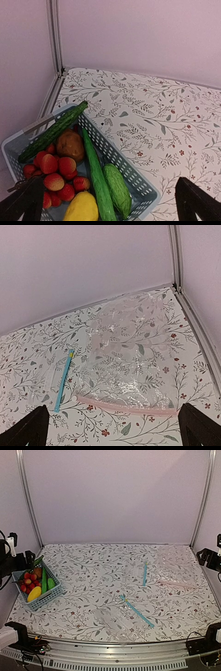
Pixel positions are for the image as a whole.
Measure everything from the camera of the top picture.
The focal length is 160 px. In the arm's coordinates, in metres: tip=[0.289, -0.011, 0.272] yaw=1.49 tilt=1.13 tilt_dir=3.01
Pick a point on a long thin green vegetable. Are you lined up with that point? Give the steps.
Long thin green vegetable: at (95, 173)
Spot straight below the gripper: (98, 207)
Offset right in the picture ≈ -0.008 m
Offset up in the picture ≈ 0.071 m
Picture right, in the arm's axes = (cos(yaw), sin(yaw)) = (cos(1.49), sin(1.49)) = (0.081, 0.997)
Picture up, in the arm's axes = (-sin(yaw), cos(yaw)) = (-0.997, 0.081)
Move = offset right × picture right + offset up × picture up = -0.008 × (0.081, 0.997) + 0.071 × (-0.997, 0.081) = (-0.071, -0.002) m
New position = tip + move = (0.289, -0.011) + (-0.071, -0.002) = (0.218, -0.013) m
Distance to move = √((-0.071)² + (-0.002)²) = 0.071 m
Lined up (within 0.02 m)? 0.071 ≥ 0.02, so no
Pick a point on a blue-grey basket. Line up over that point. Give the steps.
Blue-grey basket: at (120, 158)
Spot straight below the gripper: (98, 207)
Offset right in the picture ≈ 0.042 m
Offset up in the picture ≈ 0.099 m
Picture right, in the arm's axes = (cos(yaw), sin(yaw)) = (cos(1.49), sin(1.49)) = (0.081, 0.997)
Picture up, in the arm's axes = (-sin(yaw), cos(yaw)) = (-0.997, 0.081)
Move = offset right × picture right + offset up × picture up = 0.042 × (0.081, 0.997) + 0.099 × (-0.997, 0.081) = (-0.095, 0.050) m
New position = tip + move = (0.289, -0.011) + (-0.095, 0.050) = (0.194, 0.039) m
Distance to move = √((-0.095)² + 0.050²) = 0.107 m
Lined up already (within 0.02 m)? 0.107 ≥ 0.02, so no
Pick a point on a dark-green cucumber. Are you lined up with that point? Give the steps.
Dark-green cucumber: at (53, 131)
Spot straight below the gripper: (98, 207)
Offset right in the picture ≈ -0.106 m
Offset up in the picture ≈ 0.150 m
Picture right, in the arm's axes = (cos(yaw), sin(yaw)) = (cos(1.49), sin(1.49)) = (0.081, 0.997)
Picture up, in the arm's axes = (-sin(yaw), cos(yaw)) = (-0.997, 0.081)
Move = offset right × picture right + offset up × picture up = -0.106 × (0.081, 0.997) + 0.150 × (-0.997, 0.081) = (-0.158, -0.094) m
New position = tip + move = (0.289, -0.011) + (-0.158, -0.094) = (0.131, -0.105) m
Distance to move = √((-0.158)² + (-0.094)²) = 0.184 m
Lined up (within 0.02 m)? 0.184 ≥ 0.02, so no
